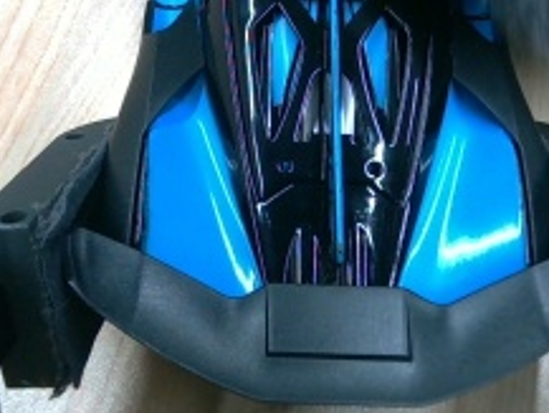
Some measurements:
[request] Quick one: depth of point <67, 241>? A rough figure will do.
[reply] Somewhere near 0.07 m.
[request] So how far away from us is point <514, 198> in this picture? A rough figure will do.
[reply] It's roughly 0.08 m from the lens.
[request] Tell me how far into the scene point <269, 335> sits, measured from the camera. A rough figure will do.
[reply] Close to 0.06 m.
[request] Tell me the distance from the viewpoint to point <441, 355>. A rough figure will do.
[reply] 0.06 m, roughly.
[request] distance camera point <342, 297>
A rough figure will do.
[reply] Estimated at 0.07 m.
